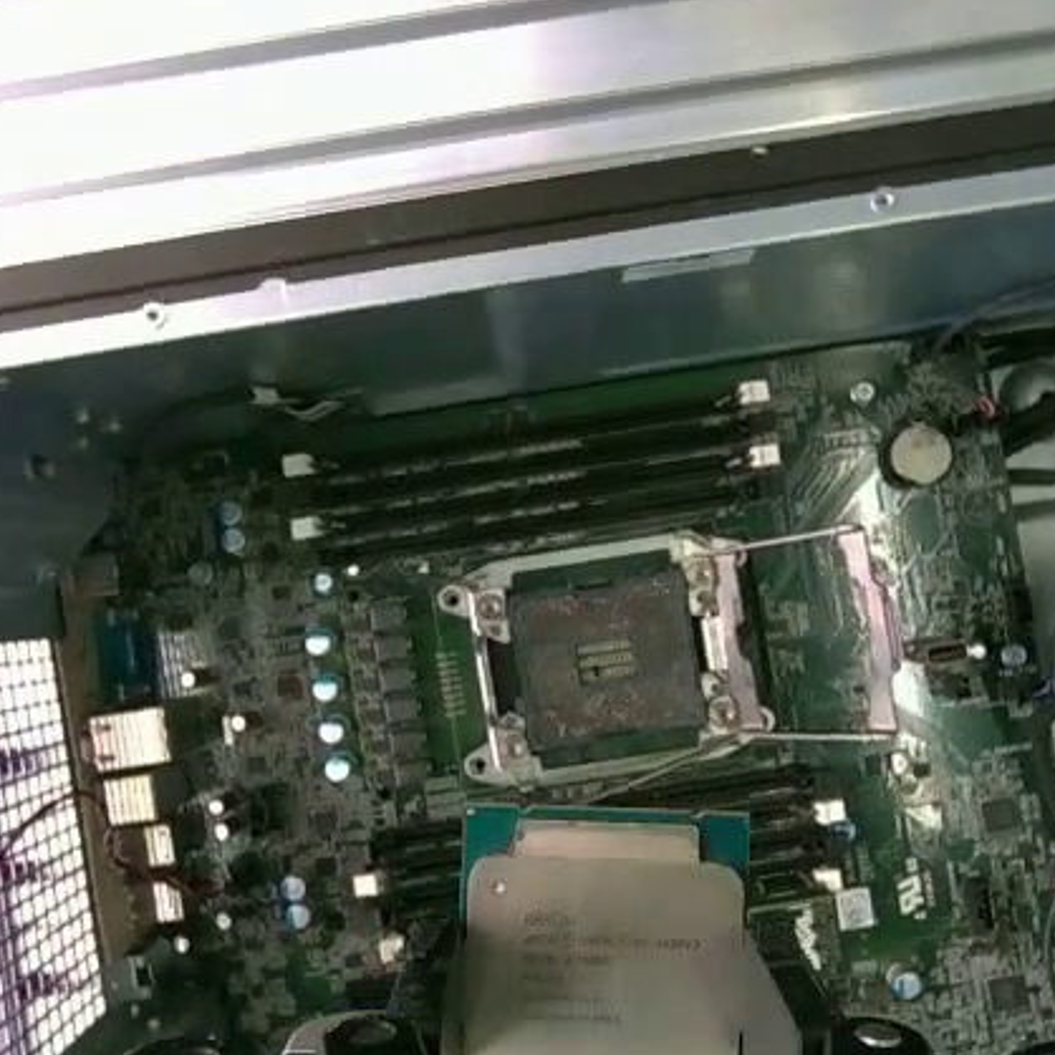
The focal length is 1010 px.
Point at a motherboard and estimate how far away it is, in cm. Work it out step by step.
Location: (725, 586)
Edges: (158, 807), (1032, 696)
Apparent size = √((1032 − 158)² + (807 − 696)²) = 881 px
True size ≈ 28.1 cm
Depth = focal length × true size / apparent size = 1010 × 28.1 / 881 = 32.2 cm
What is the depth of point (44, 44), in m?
0.359
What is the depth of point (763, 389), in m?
0.316
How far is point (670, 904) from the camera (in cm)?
15.3
